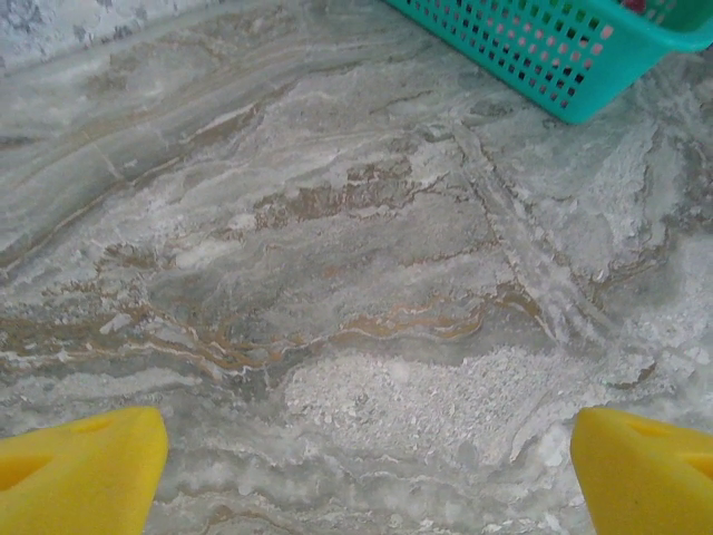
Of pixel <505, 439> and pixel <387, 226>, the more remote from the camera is pixel <387, 226>.
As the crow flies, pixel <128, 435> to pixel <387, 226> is 9.0 inches.
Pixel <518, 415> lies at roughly 9.5 inches from the camera.
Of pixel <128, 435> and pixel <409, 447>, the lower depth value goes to pixel <128, 435>.
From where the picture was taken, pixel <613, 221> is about 12.7 inches away.
